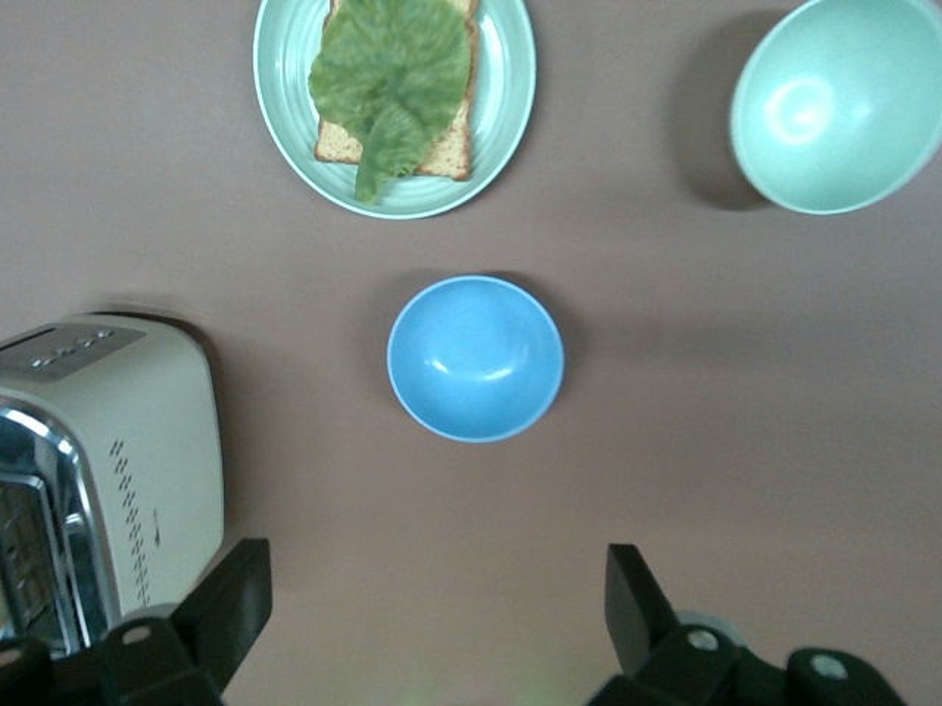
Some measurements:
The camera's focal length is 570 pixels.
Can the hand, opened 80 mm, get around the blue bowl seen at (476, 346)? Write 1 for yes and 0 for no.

0

